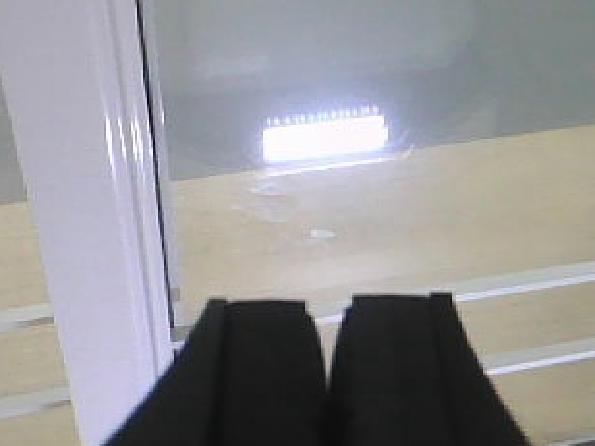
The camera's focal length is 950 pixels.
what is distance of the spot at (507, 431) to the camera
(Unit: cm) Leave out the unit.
9.5

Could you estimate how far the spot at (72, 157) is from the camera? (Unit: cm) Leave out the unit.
58.4

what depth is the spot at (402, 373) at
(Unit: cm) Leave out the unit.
10.0

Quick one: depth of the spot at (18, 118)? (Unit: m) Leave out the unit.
0.558

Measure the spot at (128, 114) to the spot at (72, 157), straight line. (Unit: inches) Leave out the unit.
1.8

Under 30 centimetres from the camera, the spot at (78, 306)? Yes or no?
No

